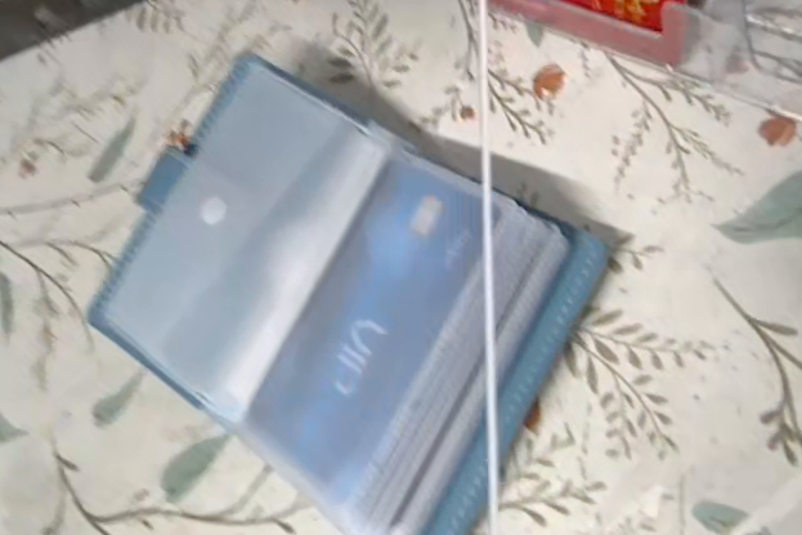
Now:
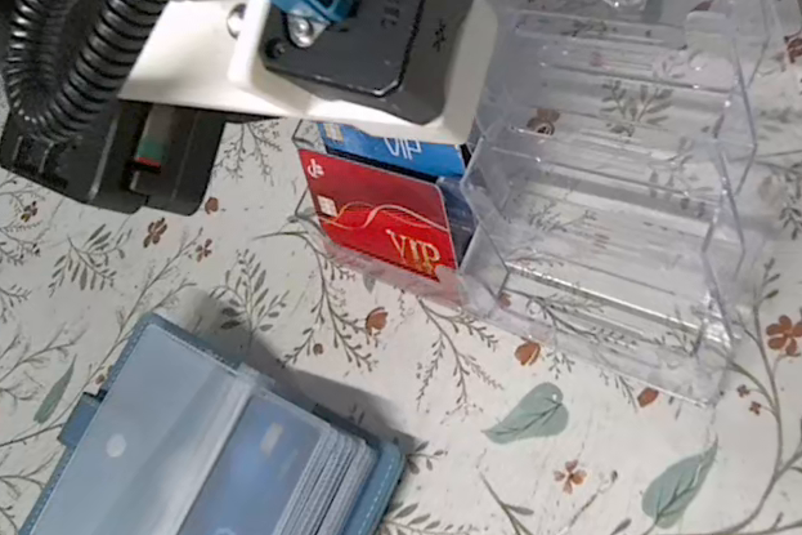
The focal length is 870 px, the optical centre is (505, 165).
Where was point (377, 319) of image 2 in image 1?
[551, 79]
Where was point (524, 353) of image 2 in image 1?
[772, 131]
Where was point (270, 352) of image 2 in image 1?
[401, 114]
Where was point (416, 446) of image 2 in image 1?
[618, 239]
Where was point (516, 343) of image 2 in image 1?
[759, 117]
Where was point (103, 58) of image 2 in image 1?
moved
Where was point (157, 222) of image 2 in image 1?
out of view
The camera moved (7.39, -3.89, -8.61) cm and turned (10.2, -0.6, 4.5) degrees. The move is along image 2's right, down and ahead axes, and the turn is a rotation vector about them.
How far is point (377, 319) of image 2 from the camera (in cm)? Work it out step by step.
In image 1: (551, 79)
Lens distortion: small, but non-square pixels can throw off triangulation
Depth by eye ≈ 37.8 cm
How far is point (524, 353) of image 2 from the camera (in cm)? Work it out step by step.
In image 1: (772, 131)
Lens distortion: small, but non-square pixels can throw off triangulation
Depth by eye ≈ 33.6 cm
